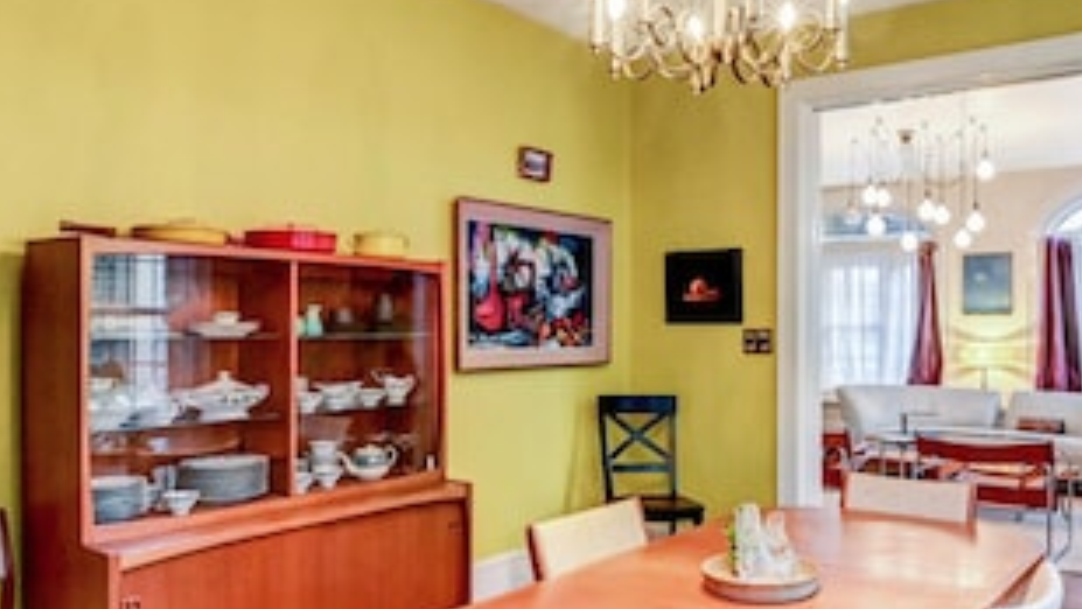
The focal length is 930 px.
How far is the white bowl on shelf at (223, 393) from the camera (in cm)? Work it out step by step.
Edge pixels: (177, 401), (268, 391)
Actual size ≈ 28.7 cm
Apparent size = √((268 - 177)² + (401 - 391)²) = 92 px
Distance from the camera = focal length · actual size / apparent size = 930 · 28.7 / 92 = 290.1 cm
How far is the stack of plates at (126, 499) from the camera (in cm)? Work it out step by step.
Edge pixels: (91, 499), (152, 499)
Actual size ≈ 17.1 cm
Apparent size = 152 - 91 = 61 px
Distance from the camera = focal length · actual size / apparent size = 930 · 17.1 / 61 = 260.7 cm
